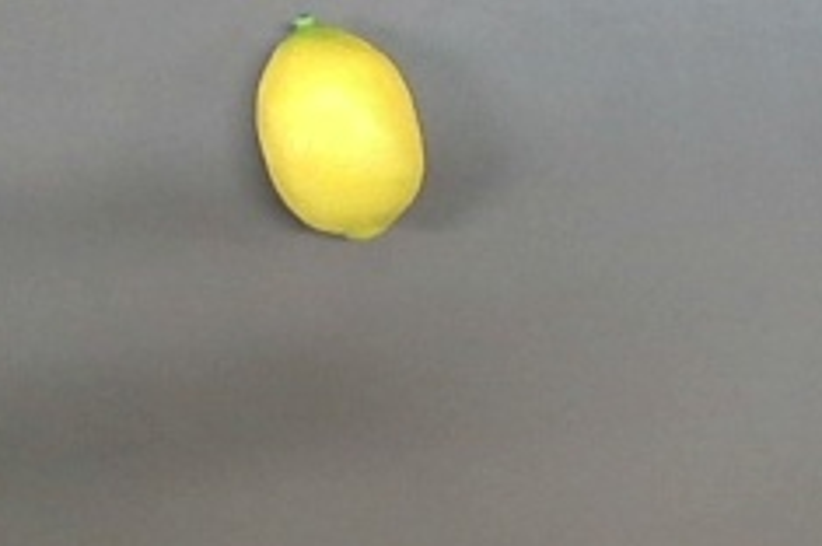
The true width of the yellow lemon is 8.2 cm.
